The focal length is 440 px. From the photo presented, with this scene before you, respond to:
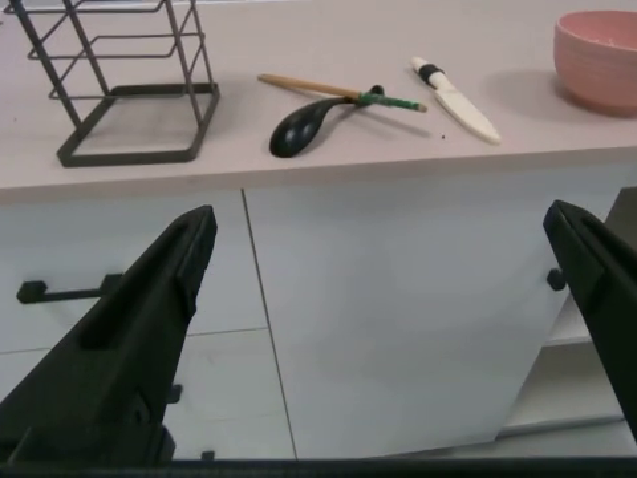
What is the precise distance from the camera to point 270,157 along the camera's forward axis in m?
0.396

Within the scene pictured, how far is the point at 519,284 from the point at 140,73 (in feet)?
1.791

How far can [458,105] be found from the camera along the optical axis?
446 mm

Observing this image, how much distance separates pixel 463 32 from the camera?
0.681 metres

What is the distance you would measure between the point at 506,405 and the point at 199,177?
0.672 m

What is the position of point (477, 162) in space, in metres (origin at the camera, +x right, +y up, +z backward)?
(0.144, 0.069, -0.387)

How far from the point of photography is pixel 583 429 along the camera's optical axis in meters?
0.931

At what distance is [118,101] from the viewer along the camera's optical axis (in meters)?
0.504

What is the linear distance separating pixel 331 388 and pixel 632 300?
23.98 inches

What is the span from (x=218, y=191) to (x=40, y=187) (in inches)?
5.73

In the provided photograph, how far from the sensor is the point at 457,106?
445mm

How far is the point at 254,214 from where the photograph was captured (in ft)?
1.391

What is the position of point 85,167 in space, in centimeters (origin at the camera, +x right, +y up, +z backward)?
(-20.5, 6.3, -40.2)

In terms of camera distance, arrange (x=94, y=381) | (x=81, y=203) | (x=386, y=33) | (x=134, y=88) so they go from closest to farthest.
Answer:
1. (x=94, y=381)
2. (x=81, y=203)
3. (x=134, y=88)
4. (x=386, y=33)

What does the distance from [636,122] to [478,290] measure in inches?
9.69

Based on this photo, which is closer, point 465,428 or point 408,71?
point 408,71

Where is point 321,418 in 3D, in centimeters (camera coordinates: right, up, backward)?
(0.6, -29.8, -71.8)

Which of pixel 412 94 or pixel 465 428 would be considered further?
pixel 465 428

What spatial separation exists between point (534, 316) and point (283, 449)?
0.498 metres

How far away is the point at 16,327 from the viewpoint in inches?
20.80

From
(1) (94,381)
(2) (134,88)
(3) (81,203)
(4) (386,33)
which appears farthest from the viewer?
(4) (386,33)

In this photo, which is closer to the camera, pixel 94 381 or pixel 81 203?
pixel 94 381

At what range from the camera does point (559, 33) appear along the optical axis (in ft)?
1.419
